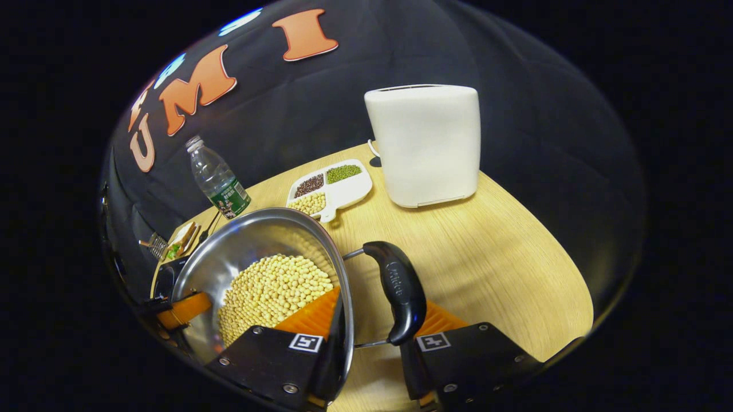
Determine whether point (291, 115) or point (421, 331) is closer to the camera. Point (421, 331)
Quick one: depth of point (302, 167)? 446 millimeters
At what distance from the camera does point (474, 254) appear? 156 millimeters
What depth does the camera see point (421, 277) at? 157 millimeters
